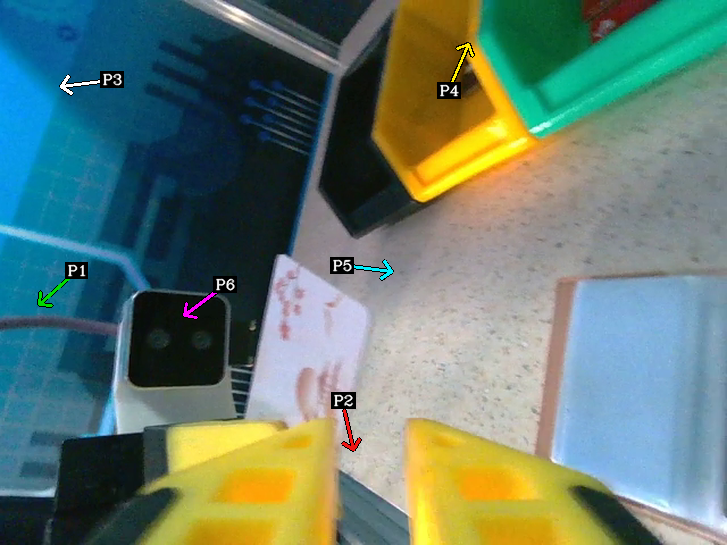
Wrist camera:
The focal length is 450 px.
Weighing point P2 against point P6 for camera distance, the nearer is point P6.
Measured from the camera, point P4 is 0.26 m away.
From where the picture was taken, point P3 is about 0.69 m away.
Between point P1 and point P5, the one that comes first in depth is point P5.
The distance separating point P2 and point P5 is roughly 0.17 m.
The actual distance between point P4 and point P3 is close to 0.71 m.
